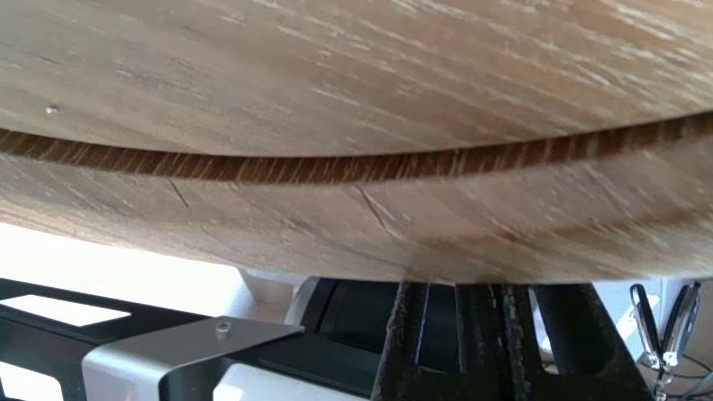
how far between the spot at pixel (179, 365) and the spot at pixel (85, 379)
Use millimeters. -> Around 67 millimeters
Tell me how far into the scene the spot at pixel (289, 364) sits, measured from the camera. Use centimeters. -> Around 42.1 centimeters
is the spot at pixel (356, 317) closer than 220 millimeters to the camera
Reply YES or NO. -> NO
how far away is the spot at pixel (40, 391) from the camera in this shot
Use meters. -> Around 0.469 meters
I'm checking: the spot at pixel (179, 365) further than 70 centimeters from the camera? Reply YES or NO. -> NO
